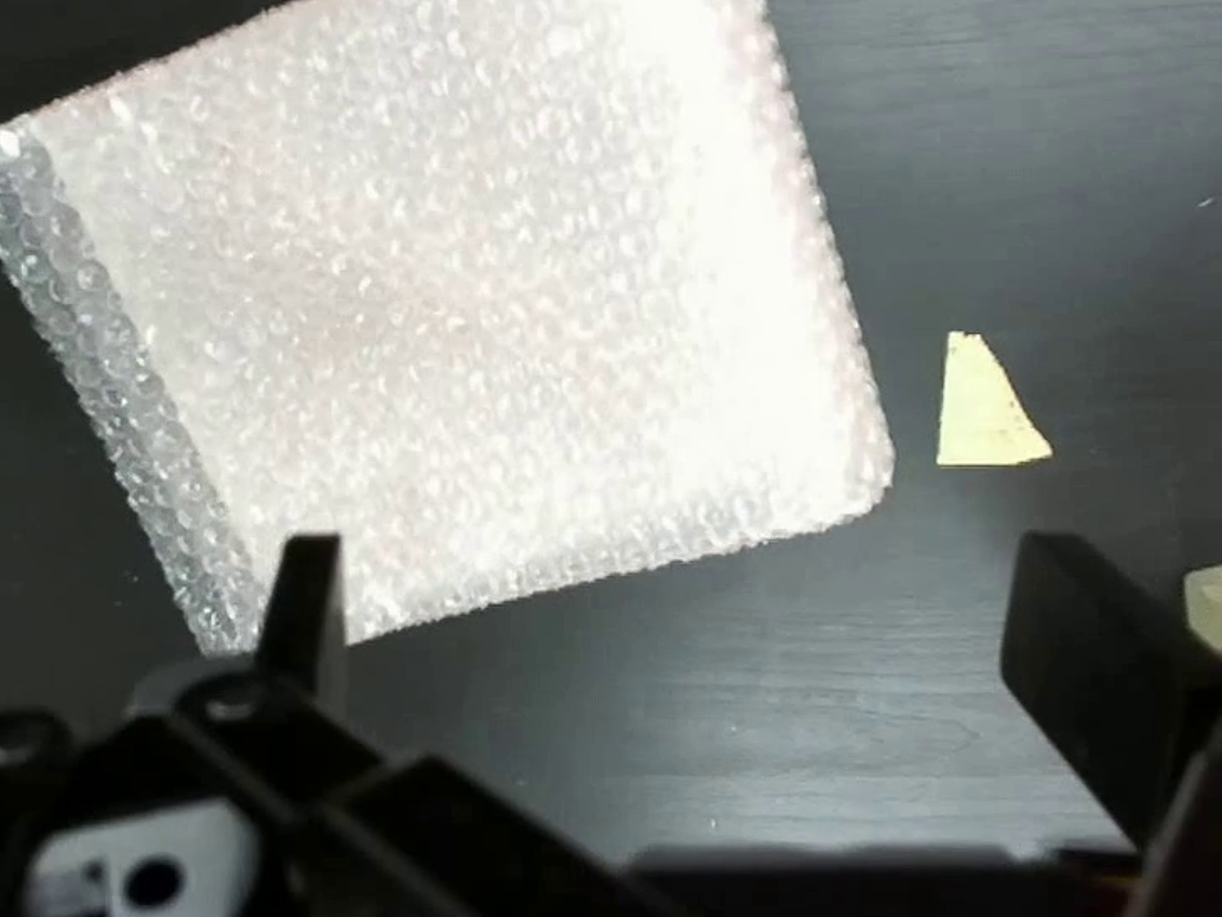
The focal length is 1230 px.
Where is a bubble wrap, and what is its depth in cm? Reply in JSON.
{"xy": [410, 239], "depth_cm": 41.4}
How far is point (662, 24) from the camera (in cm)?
36.4
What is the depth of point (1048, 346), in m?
0.429
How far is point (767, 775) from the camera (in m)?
0.495
